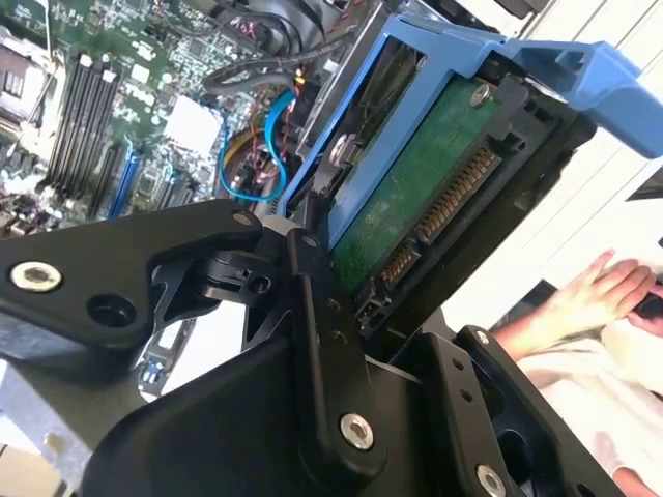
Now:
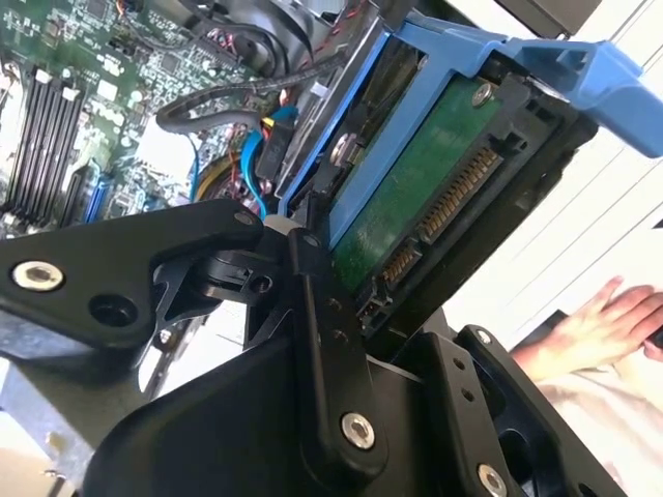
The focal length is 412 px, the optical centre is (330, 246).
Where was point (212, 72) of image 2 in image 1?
[234, 56]
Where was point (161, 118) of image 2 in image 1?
[208, 81]
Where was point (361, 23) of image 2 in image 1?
[366, 9]
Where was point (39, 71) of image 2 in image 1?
[83, 56]
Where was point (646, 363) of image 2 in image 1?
[634, 332]
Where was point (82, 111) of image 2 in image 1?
[117, 92]
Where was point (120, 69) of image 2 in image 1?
[152, 55]
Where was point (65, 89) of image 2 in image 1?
[105, 72]
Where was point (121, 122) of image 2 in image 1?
[152, 102]
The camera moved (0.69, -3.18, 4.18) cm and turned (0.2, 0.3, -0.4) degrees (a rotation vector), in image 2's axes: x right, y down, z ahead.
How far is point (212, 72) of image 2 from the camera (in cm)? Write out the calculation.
Match in image 1: (234, 56)
Lens distortion: small
Without the rotation = (234, 56) rotated by (-0.2, -0.3, 0.4) degrees = (233, 57)
Disparity in x = 233 − 212 = 21 px
Pixels from centre = 233 − 330 = -97 px
Depth = (focal length × move right − pixels from centre × move ahead) ÷ disparity = (412 × 0.69 − (-97) × 4.18) ÷ 21 = (284.28 − (-405.46)) ÷ 21 = 689.74 ÷ 21 = 32.8 cm
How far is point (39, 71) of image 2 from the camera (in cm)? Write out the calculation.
Match in image 1: (83, 56)
Lens distortion: small
Without the rotation = (83, 56) rotated by (-0.2, -0.3, 0.4) degrees = (82, 55)
Disparity in x = 82 − 39 = 43 px
Pixels from centre = 82 − 330 = -248 px
Depth = (focal length × move right − pixels from centre × move ahead) ÷ disparity = (412 × 0.69 − (-248) × 4.18) ÷ 43 = (284.28 − (-1036.64)) ÷ 43 = 1320.92 ÷ 43 = 30.7 cm
